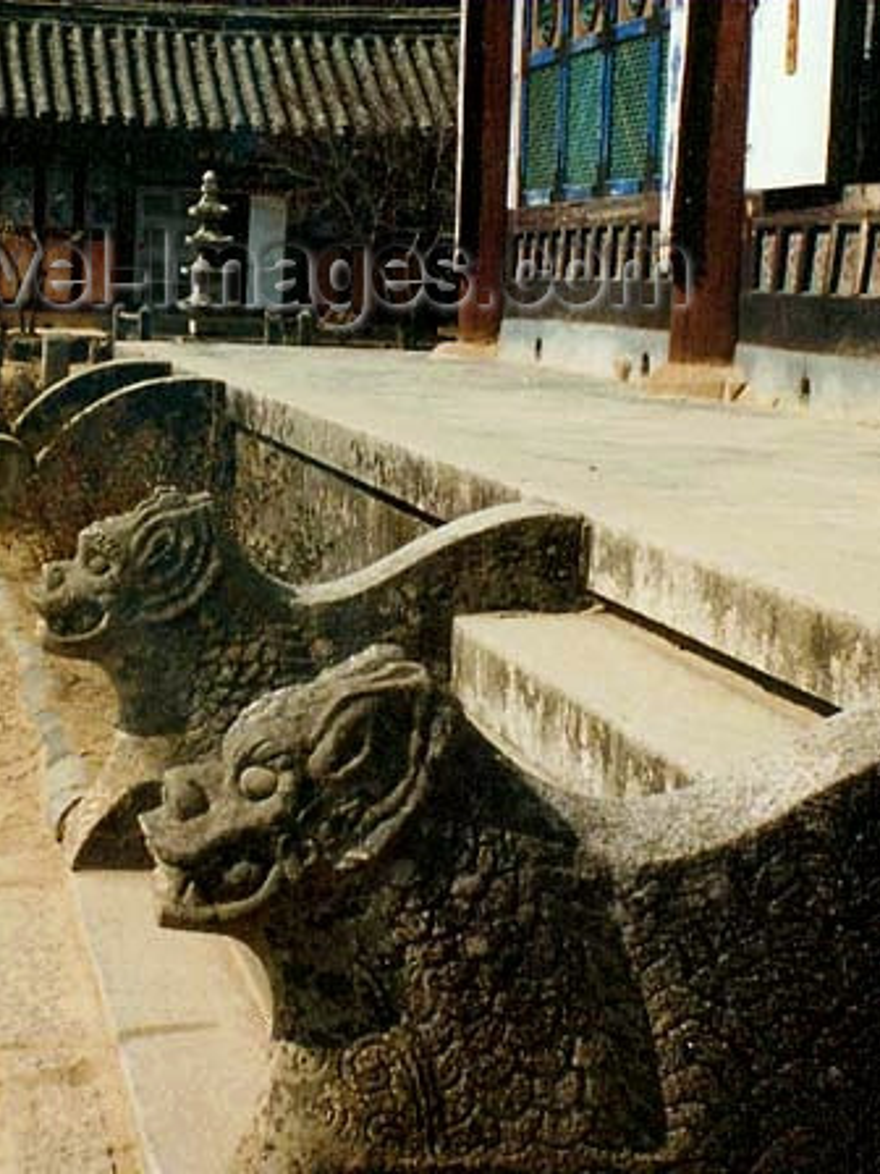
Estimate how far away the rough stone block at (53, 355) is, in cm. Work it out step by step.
Edges: (51, 330), (51, 384)
Real size ≈ 33.2 cm
Apparent size = 384 - 330 = 54 px
Focal length ≈ 1940 px
Distance = focal length · real size / apparent size = 1940 · 33.2 / 54 = 1192.7 cm
